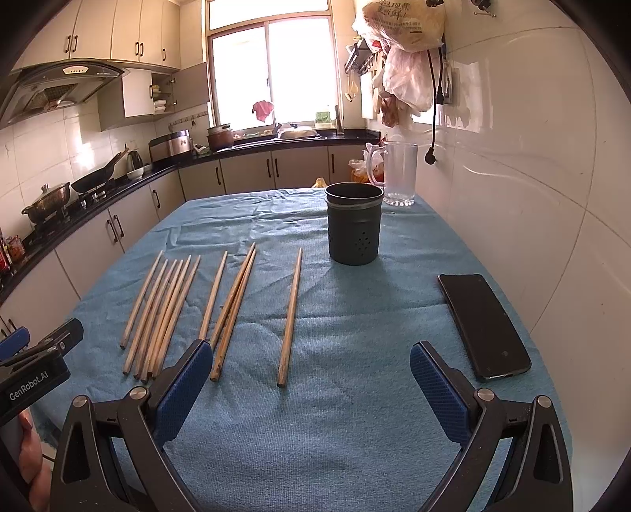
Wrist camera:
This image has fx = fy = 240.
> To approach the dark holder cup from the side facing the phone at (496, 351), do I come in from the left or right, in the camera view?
right
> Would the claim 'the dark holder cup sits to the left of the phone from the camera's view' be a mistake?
no
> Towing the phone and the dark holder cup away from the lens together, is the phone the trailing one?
yes
